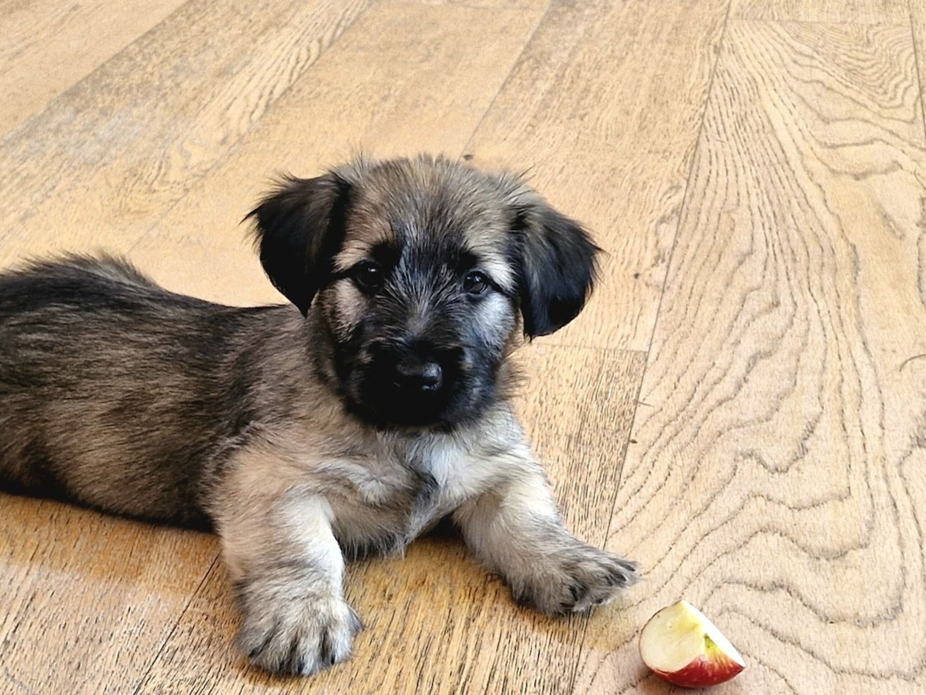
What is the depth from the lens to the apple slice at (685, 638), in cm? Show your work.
Edges: (657, 611), (723, 682)
Actual size parallel to the image plane ~ 4.3 cm
Apparent size = sqrt((723 - 657)**2 + (682 - 611)**2) = 97 px
Focal length ~ 2280 px
Distance = focal length * actual size / apparent size = 2280 * 4.3 / 97 = 101.1 cm
